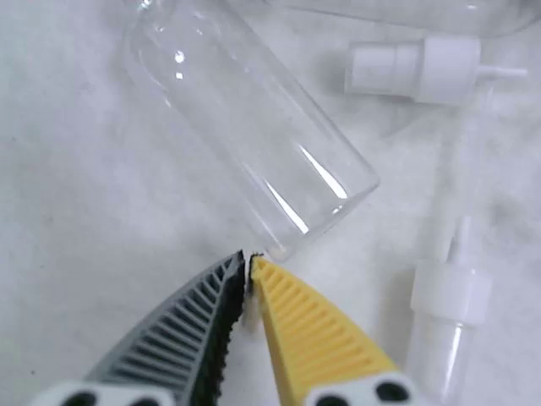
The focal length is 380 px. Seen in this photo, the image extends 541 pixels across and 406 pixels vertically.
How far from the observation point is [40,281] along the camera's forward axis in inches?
6.14

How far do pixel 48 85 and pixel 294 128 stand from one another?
0.370ft

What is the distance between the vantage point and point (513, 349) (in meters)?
0.132

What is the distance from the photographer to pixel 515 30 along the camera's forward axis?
15.1cm

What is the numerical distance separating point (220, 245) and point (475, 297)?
0.303 ft

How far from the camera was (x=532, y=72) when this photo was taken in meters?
0.147

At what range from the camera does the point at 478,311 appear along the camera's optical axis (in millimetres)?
130

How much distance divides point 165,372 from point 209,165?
0.296 ft

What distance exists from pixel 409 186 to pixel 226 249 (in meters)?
0.075

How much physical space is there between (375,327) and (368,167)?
6.0 cm

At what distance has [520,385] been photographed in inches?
5.13

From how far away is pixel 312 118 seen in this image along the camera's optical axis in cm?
15.5

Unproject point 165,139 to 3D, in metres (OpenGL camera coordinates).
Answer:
(-0.045, 0.027, -0.161)

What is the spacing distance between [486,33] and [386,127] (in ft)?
0.181

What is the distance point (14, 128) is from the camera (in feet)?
0.557

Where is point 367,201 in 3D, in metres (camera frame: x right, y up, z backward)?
(0.037, 0.001, -0.146)

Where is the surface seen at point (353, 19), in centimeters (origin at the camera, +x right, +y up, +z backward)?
(3.4, 7.7, -16.0)

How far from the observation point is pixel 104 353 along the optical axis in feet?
0.484
